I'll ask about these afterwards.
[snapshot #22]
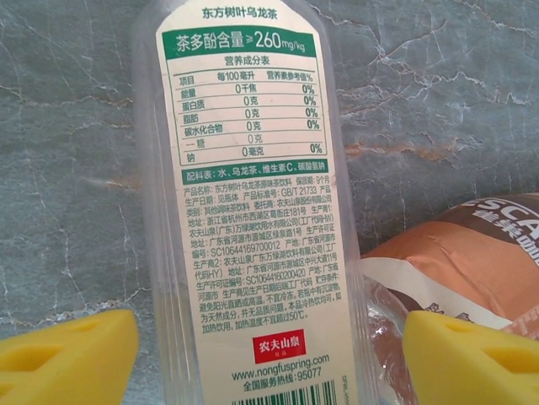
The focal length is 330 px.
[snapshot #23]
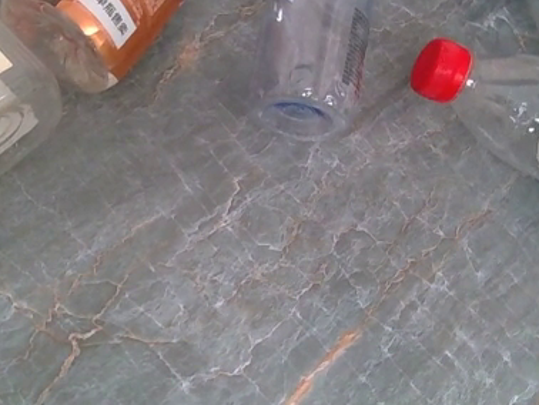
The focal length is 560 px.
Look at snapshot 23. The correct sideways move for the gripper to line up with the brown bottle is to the left.
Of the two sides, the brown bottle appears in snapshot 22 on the right.
